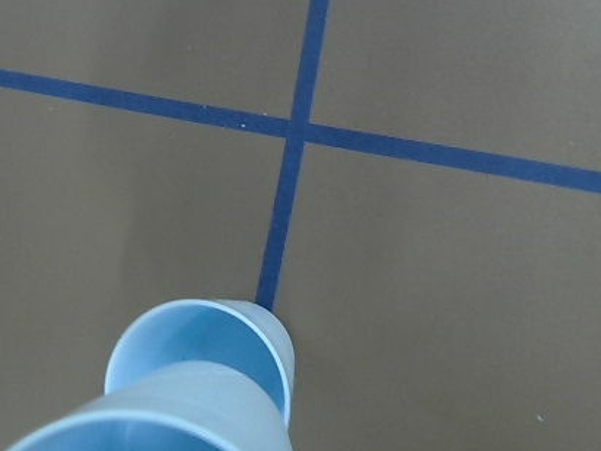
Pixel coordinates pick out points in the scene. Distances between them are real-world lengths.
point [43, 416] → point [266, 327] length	0.156 metres
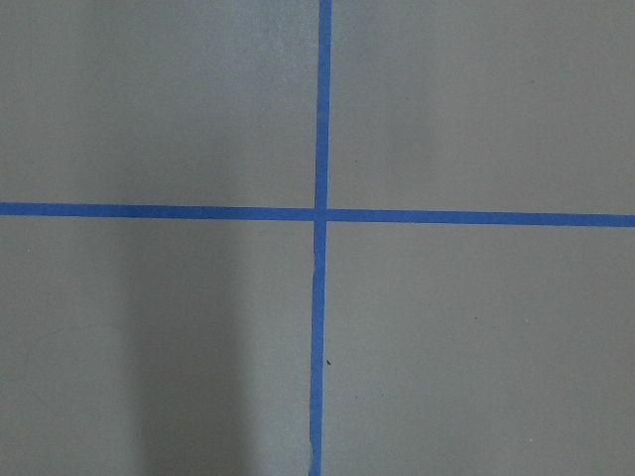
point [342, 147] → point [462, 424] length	0.248 metres
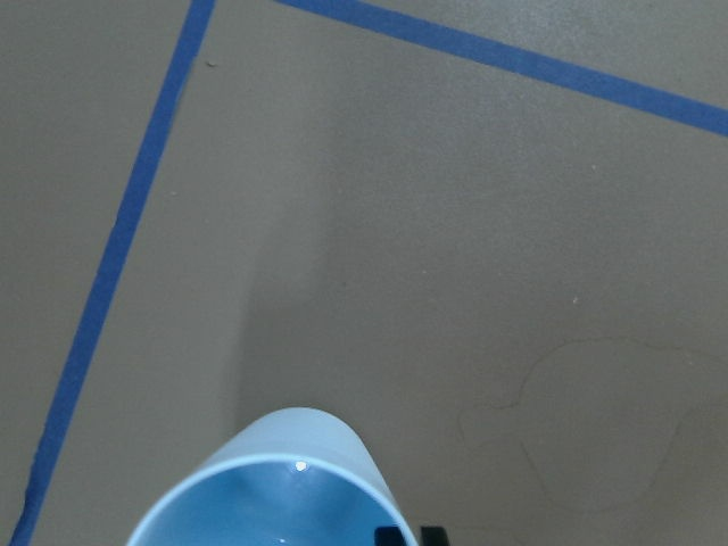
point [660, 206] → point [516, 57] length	0.082 metres
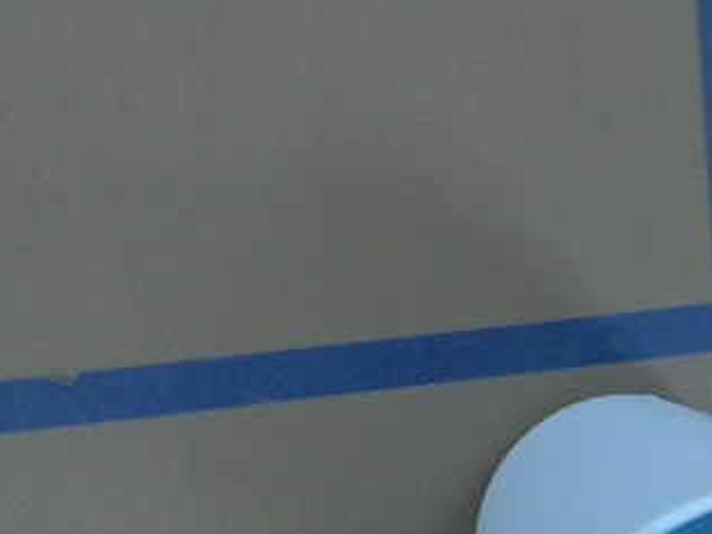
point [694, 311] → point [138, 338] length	0.110 metres
